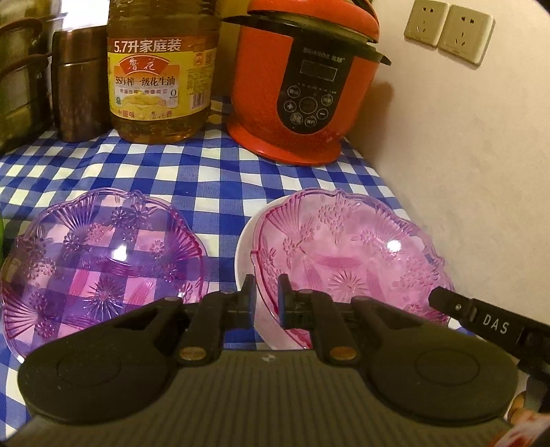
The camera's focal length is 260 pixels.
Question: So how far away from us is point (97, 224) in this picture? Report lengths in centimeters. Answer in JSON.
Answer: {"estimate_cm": 22.6}

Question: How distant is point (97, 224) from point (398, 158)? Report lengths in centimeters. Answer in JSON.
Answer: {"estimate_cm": 44.0}

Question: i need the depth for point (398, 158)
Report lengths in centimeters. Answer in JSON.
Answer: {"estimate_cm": 38.4}

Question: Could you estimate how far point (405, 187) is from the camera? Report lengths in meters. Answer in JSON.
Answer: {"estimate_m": 0.371}

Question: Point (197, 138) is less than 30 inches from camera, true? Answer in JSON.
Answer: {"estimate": true}

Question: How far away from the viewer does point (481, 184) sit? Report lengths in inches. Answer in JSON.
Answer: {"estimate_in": 9.3}

